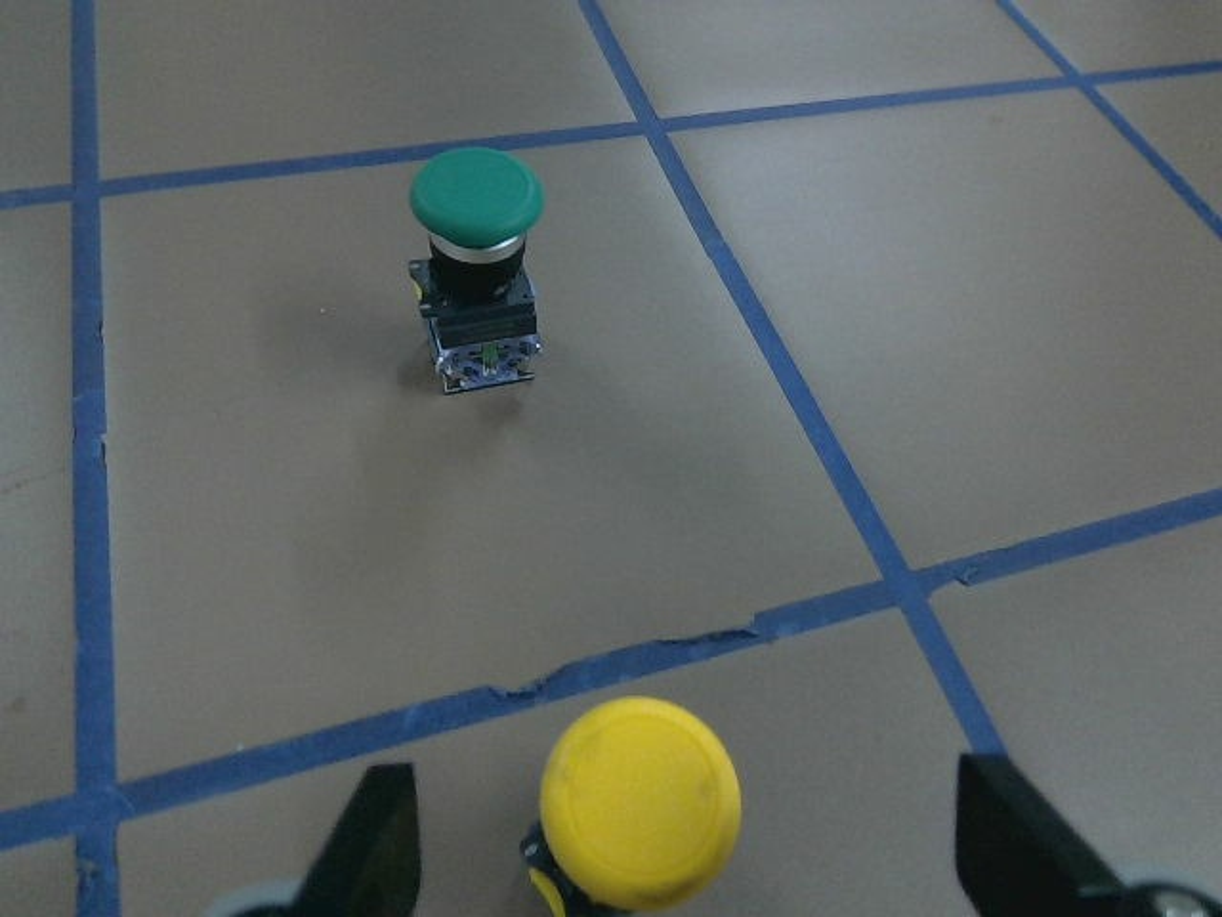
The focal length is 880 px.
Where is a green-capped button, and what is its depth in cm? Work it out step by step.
Pixel: (478, 195)
Endpoints: (411, 197), (543, 197)
Size in pixels = 543 - 411 = 132 px
Physical size: about 3.8 cm
Depth = focal length * physical size / size in pixels = 880 * 3.8 / 132 = 25.3 cm
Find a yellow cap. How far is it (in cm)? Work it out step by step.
Pixel: (638, 807)
Endpoints: (541, 804), (739, 804)
Size in pixels = 739 - 541 = 198 px
Physical size: about 3.8 cm
Depth = focal length * physical size / size in pixels = 880 * 3.8 / 198 = 16.9 cm
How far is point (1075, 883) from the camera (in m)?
0.110
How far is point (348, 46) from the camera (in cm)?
41.4
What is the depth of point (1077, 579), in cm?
29.4
